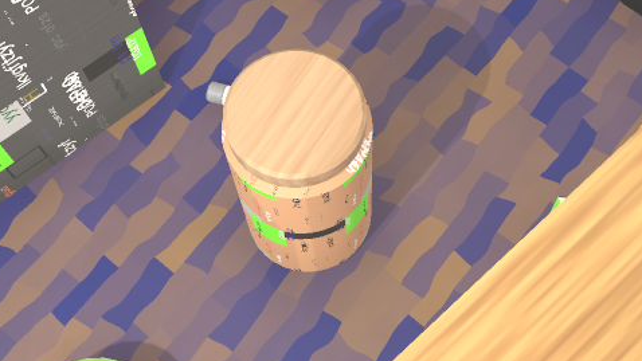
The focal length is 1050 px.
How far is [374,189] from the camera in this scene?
0.641 metres

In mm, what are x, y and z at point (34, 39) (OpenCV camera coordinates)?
(-144, -71, 542)

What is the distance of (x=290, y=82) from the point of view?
1.644ft

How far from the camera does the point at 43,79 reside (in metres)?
0.575

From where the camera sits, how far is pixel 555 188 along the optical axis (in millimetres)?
636

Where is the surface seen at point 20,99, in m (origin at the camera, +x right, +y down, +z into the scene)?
(-0.159, -0.043, 0.576)

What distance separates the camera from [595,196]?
0.344 meters

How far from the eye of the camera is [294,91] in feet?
1.638

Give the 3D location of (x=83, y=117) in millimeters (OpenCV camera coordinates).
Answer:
(-139, -37, 633)

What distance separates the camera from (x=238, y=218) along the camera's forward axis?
2.093 feet

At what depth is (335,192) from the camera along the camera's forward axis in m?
0.508

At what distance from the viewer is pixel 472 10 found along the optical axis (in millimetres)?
683
